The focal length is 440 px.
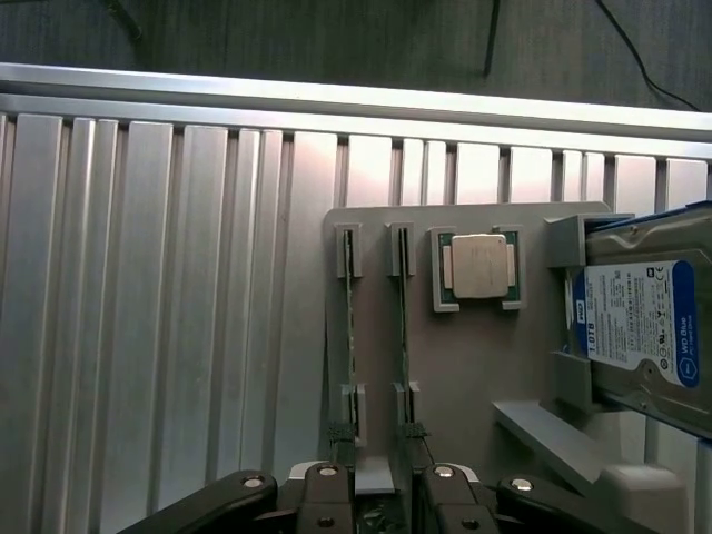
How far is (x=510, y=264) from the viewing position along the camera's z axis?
30.0cm

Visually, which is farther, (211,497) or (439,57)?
(439,57)

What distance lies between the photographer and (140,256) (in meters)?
0.31

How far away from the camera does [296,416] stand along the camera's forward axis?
30.6 centimetres

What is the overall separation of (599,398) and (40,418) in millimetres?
373

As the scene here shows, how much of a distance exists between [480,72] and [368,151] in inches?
42.01

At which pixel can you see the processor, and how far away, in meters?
[477,267], 0.297 meters

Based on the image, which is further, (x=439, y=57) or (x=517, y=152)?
(x=439, y=57)

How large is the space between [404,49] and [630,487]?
124.9cm

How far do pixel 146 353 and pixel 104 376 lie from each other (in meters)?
0.03

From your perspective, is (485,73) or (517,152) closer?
(517,152)

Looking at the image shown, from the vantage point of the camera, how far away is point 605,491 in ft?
0.59

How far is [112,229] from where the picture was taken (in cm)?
30.7

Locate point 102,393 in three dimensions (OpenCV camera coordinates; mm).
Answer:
(-176, 84, 302)

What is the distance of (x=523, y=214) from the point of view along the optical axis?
314 millimetres

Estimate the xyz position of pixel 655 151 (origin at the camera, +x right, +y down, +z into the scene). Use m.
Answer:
(0.227, -0.091, 0.327)

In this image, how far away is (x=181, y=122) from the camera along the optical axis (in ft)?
1.03

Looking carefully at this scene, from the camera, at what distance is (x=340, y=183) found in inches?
12.54
